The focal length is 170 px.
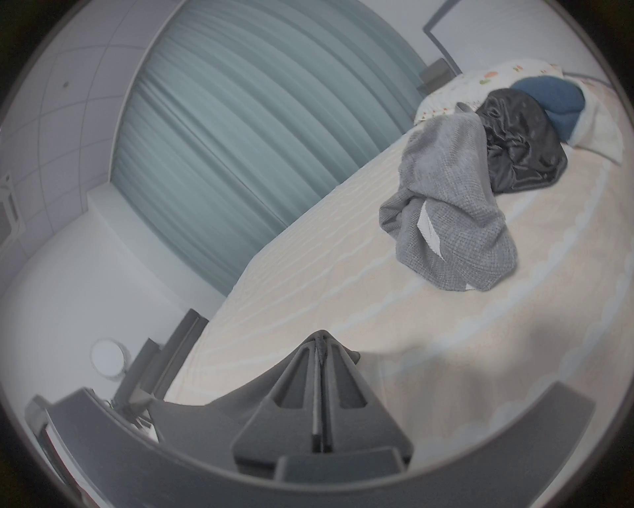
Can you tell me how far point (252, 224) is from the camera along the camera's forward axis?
1592 mm

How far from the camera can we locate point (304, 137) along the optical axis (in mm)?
1116

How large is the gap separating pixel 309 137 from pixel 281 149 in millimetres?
236

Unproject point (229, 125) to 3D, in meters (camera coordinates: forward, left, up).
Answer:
(1.095, 0.709, 1.044)

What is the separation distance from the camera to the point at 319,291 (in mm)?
315

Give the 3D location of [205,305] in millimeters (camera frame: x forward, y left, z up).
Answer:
(2053, 1521, -709)

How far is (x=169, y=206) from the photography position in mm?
1574

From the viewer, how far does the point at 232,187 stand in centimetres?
141.1

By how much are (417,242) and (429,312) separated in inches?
3.03

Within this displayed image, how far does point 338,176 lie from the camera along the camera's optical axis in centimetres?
123.7

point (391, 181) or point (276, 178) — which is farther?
point (276, 178)

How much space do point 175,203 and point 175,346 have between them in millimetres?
1632

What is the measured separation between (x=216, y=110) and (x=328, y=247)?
1554mm

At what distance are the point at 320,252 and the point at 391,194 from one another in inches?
9.00

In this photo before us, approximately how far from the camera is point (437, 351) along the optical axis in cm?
11.5

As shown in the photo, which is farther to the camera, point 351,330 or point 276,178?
point 276,178

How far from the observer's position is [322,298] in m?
0.292

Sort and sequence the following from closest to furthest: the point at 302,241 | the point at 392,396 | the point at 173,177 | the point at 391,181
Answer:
the point at 392,396 → the point at 391,181 → the point at 302,241 → the point at 173,177

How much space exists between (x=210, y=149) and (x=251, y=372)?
169.4 cm

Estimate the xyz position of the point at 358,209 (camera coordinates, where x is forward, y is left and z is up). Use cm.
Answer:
(46.2, -11.8, 12.3)

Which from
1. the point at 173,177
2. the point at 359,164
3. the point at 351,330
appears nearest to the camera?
the point at 351,330

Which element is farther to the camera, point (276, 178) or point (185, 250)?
point (185, 250)

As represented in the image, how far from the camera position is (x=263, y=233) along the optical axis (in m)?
1.625
